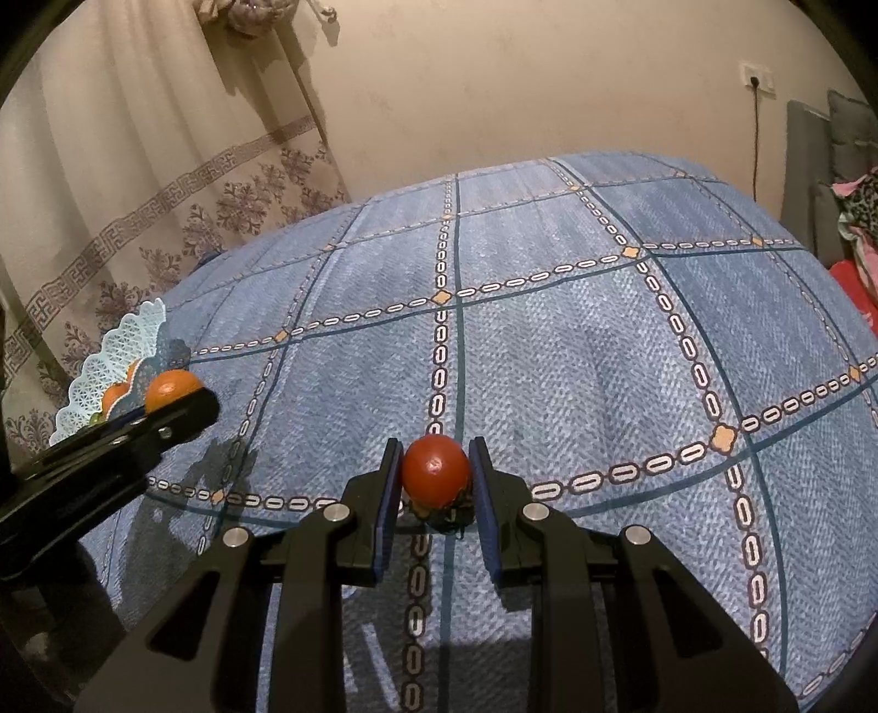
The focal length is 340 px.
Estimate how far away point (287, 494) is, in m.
0.146
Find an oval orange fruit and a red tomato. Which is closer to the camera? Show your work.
Oval orange fruit: pixel (172, 384), depth ≈ 13.0 cm
Red tomato: pixel (434, 461), depth ≈ 10.4 cm
Comparison: 10.4 < 13.0
Closer to the camera: red tomato
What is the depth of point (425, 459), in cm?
10.4
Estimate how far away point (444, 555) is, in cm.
11.1
